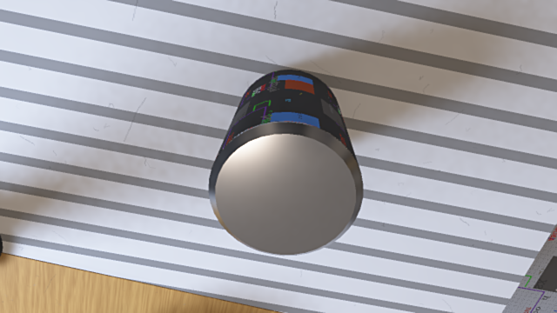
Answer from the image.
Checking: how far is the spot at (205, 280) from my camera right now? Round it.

35 centimeters

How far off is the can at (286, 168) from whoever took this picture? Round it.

17 centimeters

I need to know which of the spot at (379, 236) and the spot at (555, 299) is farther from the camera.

The spot at (555, 299)

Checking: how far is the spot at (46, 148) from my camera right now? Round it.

30 centimeters

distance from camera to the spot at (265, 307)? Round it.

36 centimeters

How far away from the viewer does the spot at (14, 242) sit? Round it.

34 centimeters

